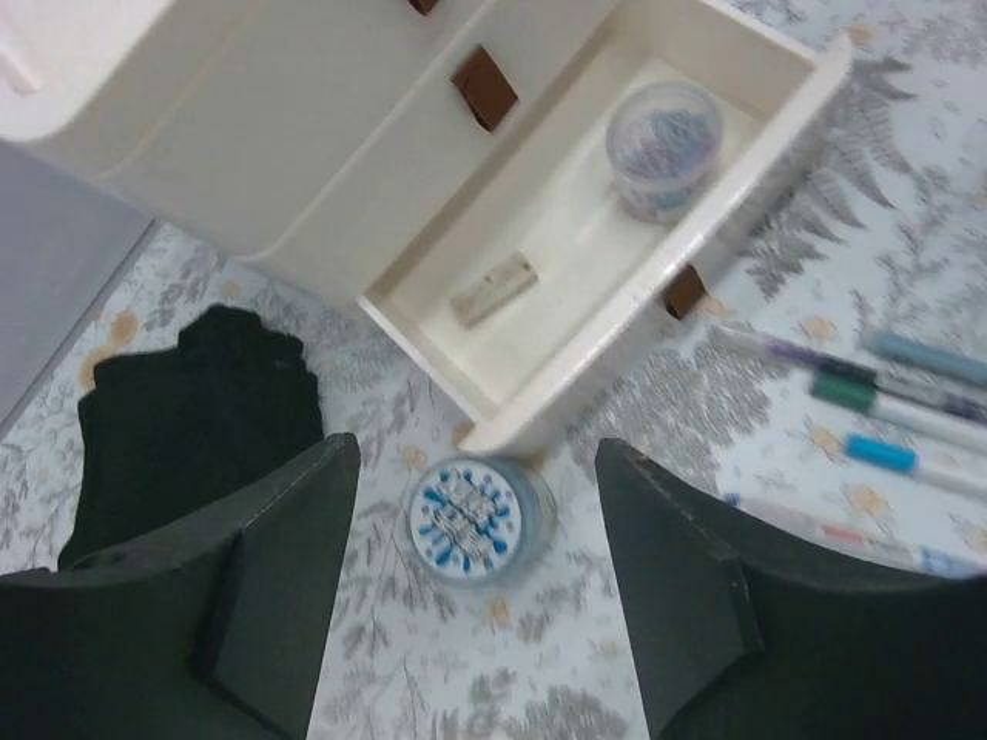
Which way along the image's horizontal axis does the pen located at [855, 396] need to go to meet the brown drawer handle located at [481, 84]? Reply with left or right. Answer: Left
Is the black cloth located at [190, 423] farther from the camera or closer to it than the brown drawer handle located at [481, 84]? Answer: Farther
From the camera's view, to reach the pen located at [855, 396], which way must the black cloth located at [190, 423] travel horizontally? Answer: Right
Relative to the photo, should the brown drawer handle located at [481, 84] be pushed down or up so it arrives at the black cloth located at [190, 423]? Answer: Down
